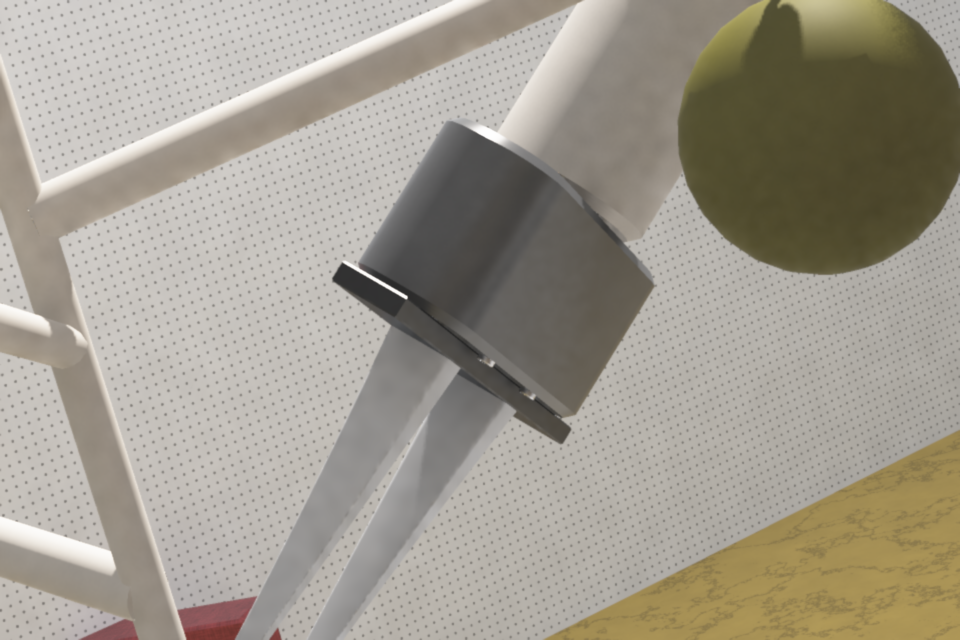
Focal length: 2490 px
foreground pick, the ball at [821, 133] vs the point at [311, 355]: The ball at [821, 133]
the point at [3, 512] z distance from camera: 2.88 m
3D distance between the ball at [821, 133] and the point at [3, 512]: 2.44 m
camera-to-point at [370, 324] distance: 3.15 m
nearest to cam (the point at [160, 606]|the point at [348, 614]): The point at [160, 606]
estimated 3D distance, the point at [348, 614] to the point at [370, 324]: 2.46 m
